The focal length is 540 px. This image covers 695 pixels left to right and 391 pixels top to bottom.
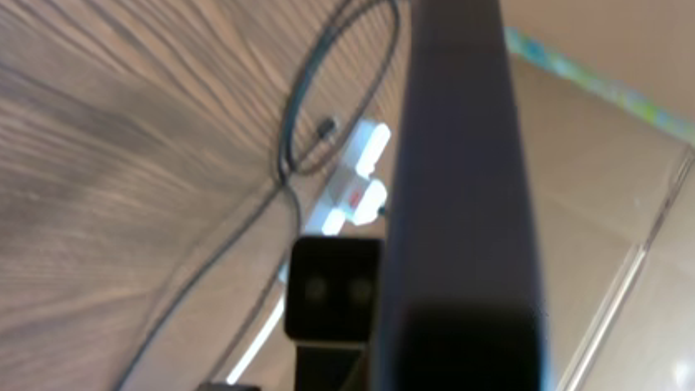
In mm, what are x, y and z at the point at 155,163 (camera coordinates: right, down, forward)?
(-102, -18, 302)

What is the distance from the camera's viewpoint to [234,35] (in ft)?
0.985

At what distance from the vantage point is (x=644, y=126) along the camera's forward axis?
0.942 metres

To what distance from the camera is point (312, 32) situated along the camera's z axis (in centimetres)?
37.7

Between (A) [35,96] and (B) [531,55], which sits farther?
(B) [531,55]

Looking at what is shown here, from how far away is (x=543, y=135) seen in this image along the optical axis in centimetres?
96.9

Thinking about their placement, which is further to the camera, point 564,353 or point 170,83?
point 564,353

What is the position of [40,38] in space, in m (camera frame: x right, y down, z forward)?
(-0.107, -0.056, 0.200)

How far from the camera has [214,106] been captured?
321mm

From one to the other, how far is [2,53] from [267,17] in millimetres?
155

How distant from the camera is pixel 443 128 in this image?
2.64 inches

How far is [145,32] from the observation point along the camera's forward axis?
0.241 metres

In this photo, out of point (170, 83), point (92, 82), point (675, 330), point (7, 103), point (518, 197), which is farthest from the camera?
point (675, 330)

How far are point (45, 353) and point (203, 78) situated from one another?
0.168 meters

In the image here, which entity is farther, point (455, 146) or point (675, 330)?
point (675, 330)

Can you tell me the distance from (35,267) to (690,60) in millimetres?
795

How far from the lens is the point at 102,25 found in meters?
0.219

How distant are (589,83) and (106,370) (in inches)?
35.48

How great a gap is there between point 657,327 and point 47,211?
953 mm

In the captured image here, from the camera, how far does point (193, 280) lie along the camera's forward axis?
427 mm

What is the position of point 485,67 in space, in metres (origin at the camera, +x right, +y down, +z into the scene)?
(0.020, -0.019, 0.076)

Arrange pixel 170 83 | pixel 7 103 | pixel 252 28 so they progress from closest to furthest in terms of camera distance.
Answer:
pixel 7 103 → pixel 170 83 → pixel 252 28
